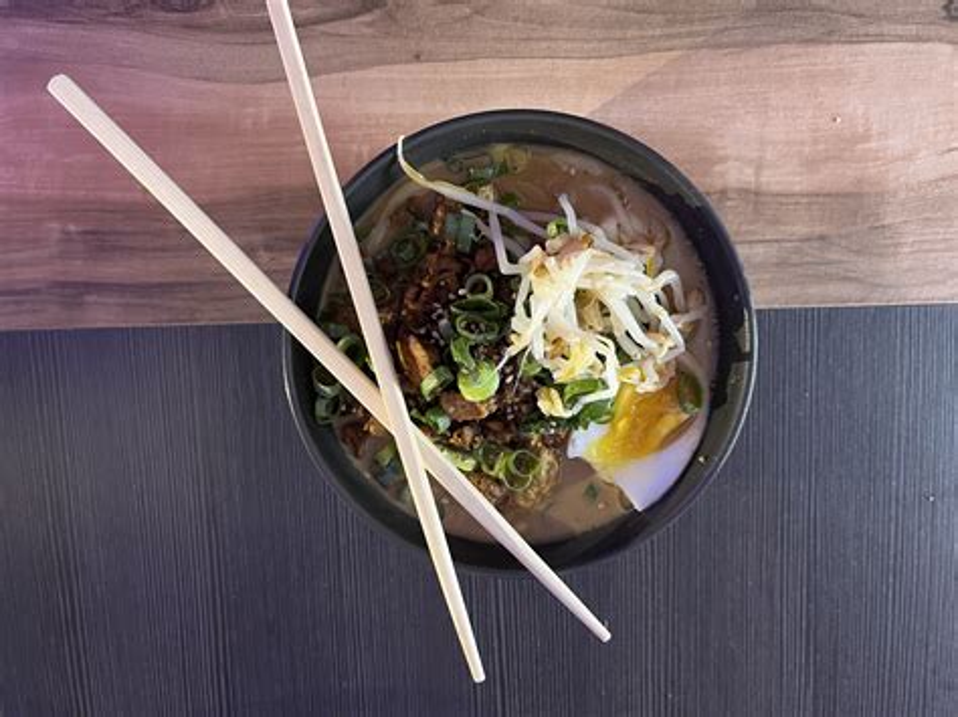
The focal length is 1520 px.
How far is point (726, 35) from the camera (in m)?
0.51
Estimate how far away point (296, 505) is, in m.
0.55
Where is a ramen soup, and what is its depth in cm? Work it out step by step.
Position in the image: (528, 334)
Edge pixels: (399, 148), (621, 516)
Apparent span = sqrt((621 - 399)^2 + (516 - 148)^2) = 430 px
Real span: about 13.6 cm
Depth = focal length * real span / apparent span = 1520 * 13.6 / 430 = 48.1 cm
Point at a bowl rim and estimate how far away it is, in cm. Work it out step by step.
Position in the image: (665, 170)
Edge pixels: (302, 255), (750, 388)
Apparent span = sqrt((750 - 302)^2 + (388 - 255)^2) = 467 px
Real span: about 14.7 cm
Depth = focal length * real span / apparent span = 1520 * 14.7 / 467 = 47.8 cm
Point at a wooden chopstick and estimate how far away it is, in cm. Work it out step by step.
Position in the image: (306, 334)
Edge pixels: (55, 79), (609, 637)
Apparent span = sqrt((609 - 55)^2 + (637 - 79)^2) = 786 px
Real span: about 23.0 cm
Depth = focal length * real span / apparent span = 1520 * 23.0 / 786 = 44.5 cm
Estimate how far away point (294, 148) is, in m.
0.51
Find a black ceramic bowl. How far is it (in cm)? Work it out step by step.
Position in the image: (696, 231)
Edge pixels: (283, 368), (744, 287)
Apparent span = sqrt((744 - 283)^2 + (368 - 287)^2) = 468 px
Real span: about 14.7 cm
Depth = focal length * real span / apparent span = 1520 * 14.7 / 468 = 47.7 cm
